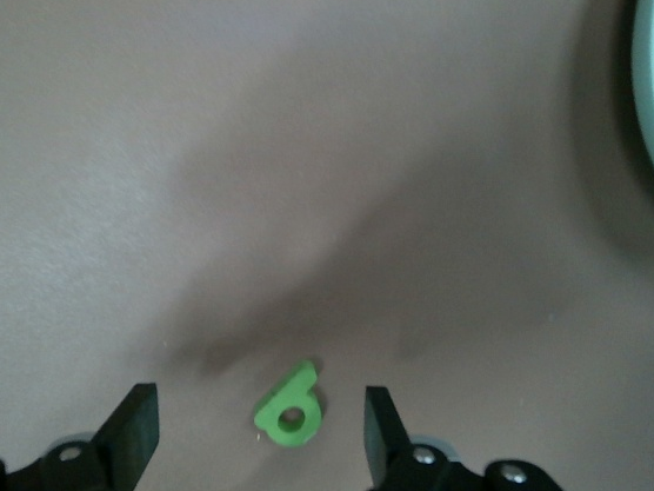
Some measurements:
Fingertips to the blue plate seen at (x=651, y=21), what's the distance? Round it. roughly 0.19 m
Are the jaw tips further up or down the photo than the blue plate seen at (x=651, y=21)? down
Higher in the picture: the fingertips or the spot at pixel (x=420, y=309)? the spot at pixel (x=420, y=309)
